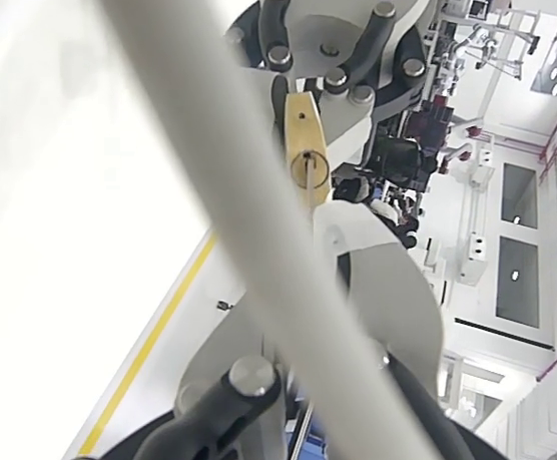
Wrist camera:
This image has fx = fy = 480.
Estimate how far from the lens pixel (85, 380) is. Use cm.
45.0cm
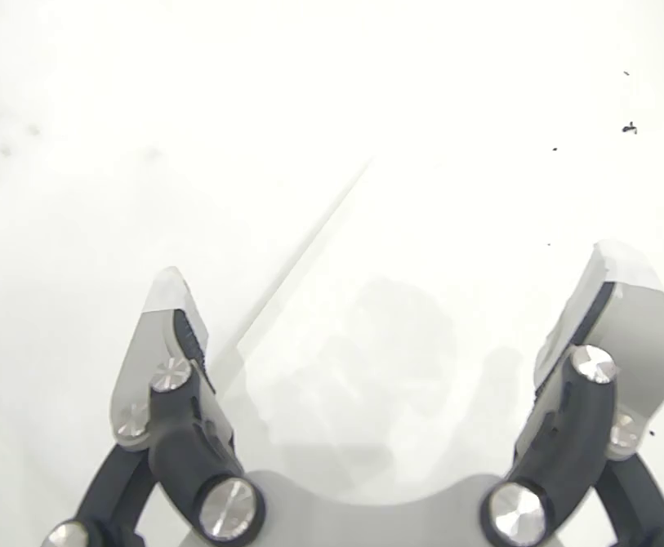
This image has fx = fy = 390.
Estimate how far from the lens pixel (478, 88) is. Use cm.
23.5cm
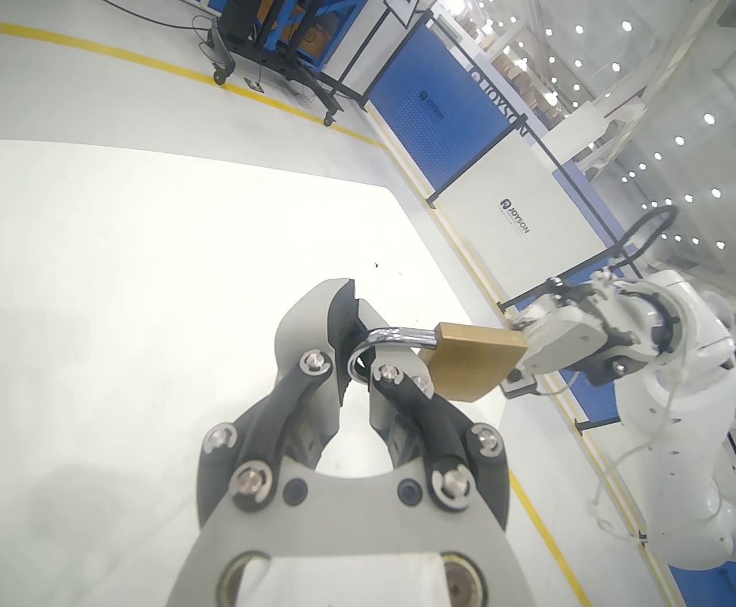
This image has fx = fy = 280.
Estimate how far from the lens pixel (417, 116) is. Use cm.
301.3cm
